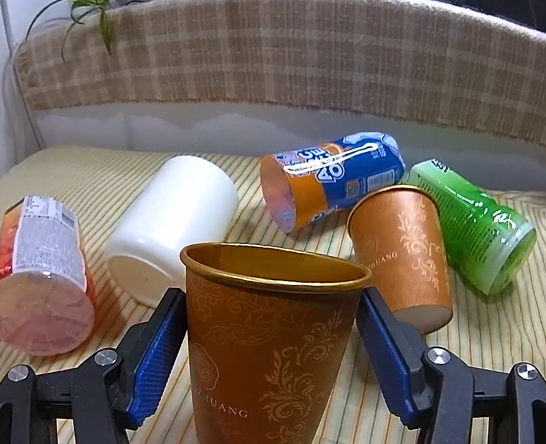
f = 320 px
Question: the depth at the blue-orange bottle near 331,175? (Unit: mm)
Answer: 247

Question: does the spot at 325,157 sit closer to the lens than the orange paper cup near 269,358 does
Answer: Nope

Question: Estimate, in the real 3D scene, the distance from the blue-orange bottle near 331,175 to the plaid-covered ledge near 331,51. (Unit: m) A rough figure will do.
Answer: 0.14

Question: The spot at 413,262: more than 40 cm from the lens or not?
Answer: Nope

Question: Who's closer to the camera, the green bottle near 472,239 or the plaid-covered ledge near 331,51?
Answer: green bottle

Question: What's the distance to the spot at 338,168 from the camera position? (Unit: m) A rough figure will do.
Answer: 0.25

